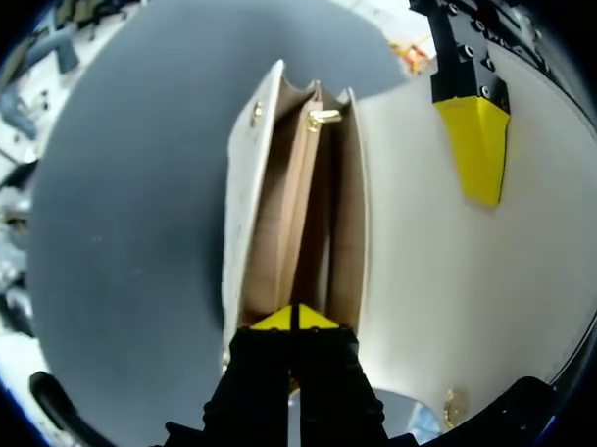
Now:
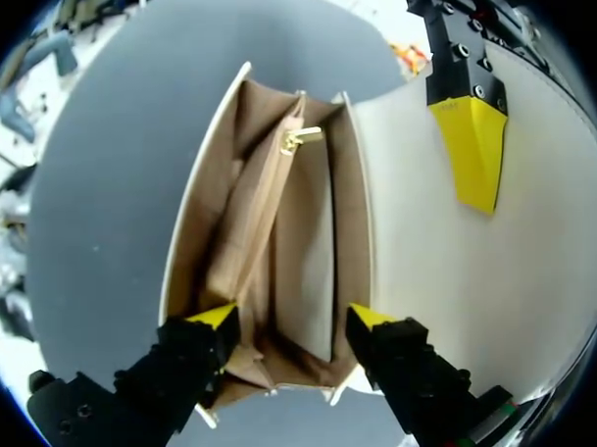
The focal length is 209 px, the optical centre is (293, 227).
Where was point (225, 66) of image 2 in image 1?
[229, 63]
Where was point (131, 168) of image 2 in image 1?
[136, 162]
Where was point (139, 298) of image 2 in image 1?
[143, 292]
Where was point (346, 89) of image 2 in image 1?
[351, 86]
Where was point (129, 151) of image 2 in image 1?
[134, 145]
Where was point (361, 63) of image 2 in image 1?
[362, 61]
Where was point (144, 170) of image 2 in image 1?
[148, 164]
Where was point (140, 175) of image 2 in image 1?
[144, 170]
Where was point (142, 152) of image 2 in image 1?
[146, 146]
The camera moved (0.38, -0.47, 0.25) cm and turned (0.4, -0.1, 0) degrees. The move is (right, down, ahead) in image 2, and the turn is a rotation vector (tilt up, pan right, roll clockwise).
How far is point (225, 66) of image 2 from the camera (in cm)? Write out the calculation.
Match in image 1: (229, 63)
Lens distortion: too large to triangulate
Depth by eye ≈ 20.6 cm
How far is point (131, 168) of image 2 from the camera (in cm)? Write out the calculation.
Match in image 1: (136, 162)
Lens distortion: too large to triangulate
Depth by eye ≈ 15.4 cm
